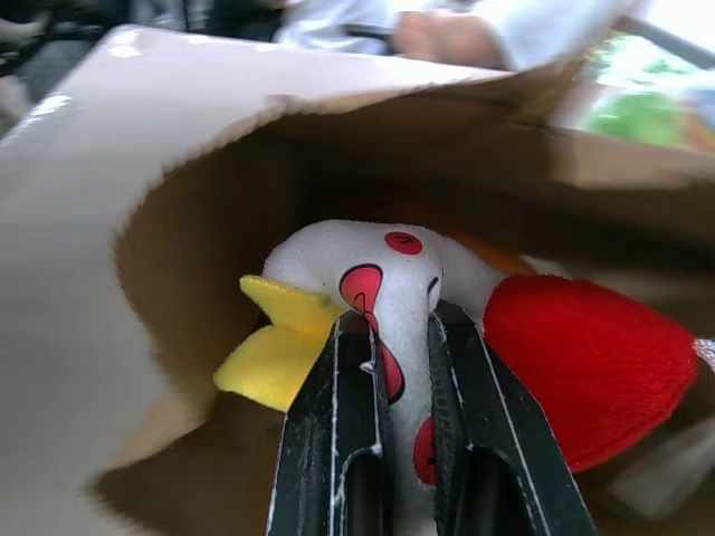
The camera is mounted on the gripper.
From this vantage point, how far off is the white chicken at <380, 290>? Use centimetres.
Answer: Close to 8.6 cm.
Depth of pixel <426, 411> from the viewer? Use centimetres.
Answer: 7.3 cm.
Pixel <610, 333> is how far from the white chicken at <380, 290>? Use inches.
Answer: approx 2.1 in
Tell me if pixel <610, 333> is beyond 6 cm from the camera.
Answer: Yes.
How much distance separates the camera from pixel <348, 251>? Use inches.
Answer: It's 3.9 in away.
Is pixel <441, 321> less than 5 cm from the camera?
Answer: No.
